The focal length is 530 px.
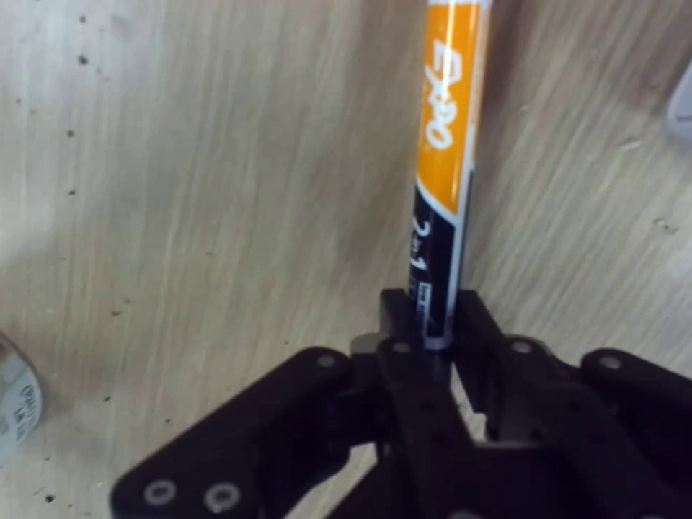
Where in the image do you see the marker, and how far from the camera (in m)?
(447,169), 0.138 m

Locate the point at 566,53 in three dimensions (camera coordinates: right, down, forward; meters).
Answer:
(0.062, -0.058, 0.151)

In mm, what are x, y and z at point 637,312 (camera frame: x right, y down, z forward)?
(99, 18, 181)

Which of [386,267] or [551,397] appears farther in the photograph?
[386,267]

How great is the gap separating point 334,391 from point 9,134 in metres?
0.151

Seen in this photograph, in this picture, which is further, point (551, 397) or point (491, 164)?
point (491, 164)

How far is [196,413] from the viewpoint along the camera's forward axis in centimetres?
22.4

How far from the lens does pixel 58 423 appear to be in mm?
236

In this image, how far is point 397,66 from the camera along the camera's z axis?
15.8 centimetres

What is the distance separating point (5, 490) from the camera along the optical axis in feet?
0.852

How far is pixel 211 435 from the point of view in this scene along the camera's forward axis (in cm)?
9.5

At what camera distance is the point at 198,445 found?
0.303 ft

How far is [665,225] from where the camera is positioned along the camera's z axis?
0.549 feet

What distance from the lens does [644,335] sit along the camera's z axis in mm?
184

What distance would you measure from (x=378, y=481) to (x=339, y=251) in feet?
0.344

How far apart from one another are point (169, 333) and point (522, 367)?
0.141 m

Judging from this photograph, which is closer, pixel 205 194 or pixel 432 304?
pixel 432 304

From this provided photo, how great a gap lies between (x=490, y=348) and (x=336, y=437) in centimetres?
4.4
